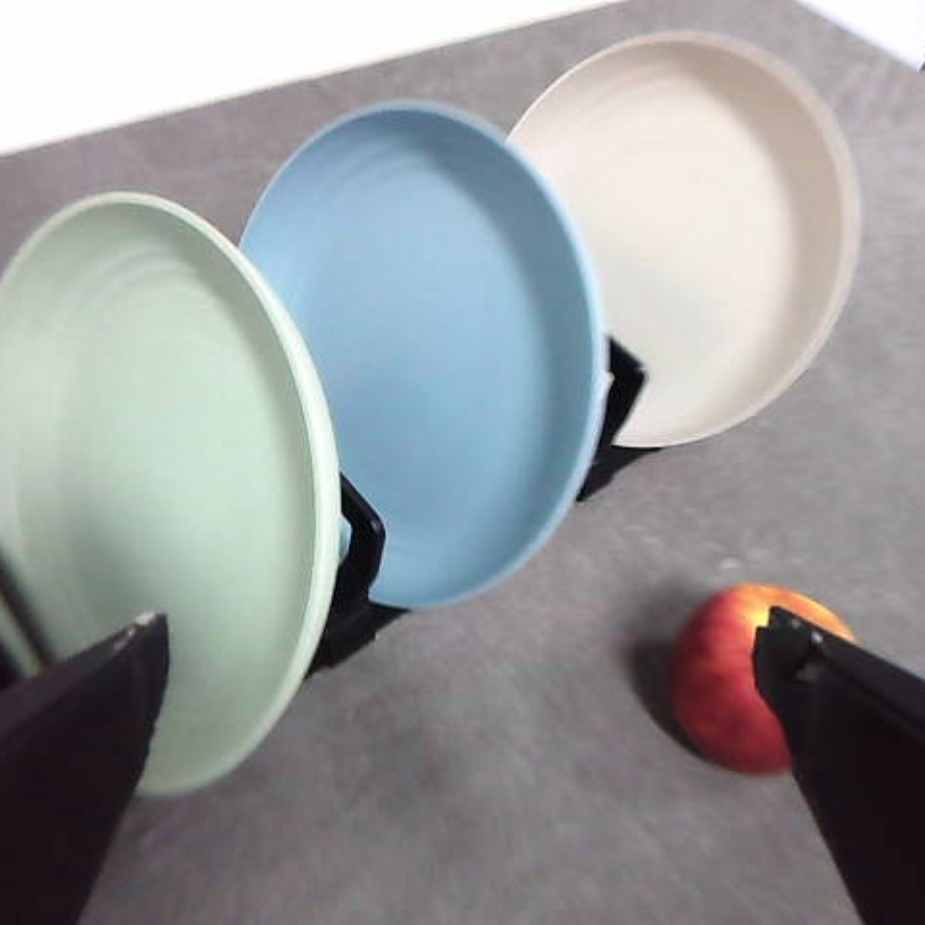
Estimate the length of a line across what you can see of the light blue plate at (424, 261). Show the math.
Real size ~ 18.6 cm
Opposite edges: (362, 113), (528, 555)
Size in the image = sqrt((528 - 362)**2 + (555 - 113)**2) = 472 px
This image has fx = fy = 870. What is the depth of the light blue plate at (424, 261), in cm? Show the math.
Depth = focal length * real size / size in the image = 870 * 18.6 / 472 = 34.3 cm
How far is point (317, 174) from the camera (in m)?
0.37
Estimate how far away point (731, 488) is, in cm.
48.0
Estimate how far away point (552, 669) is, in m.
0.40
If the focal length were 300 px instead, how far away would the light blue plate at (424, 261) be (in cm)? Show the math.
Depth = focal length * real size / size in the image = 300 * 18.6 / 472 = 11.8 cm
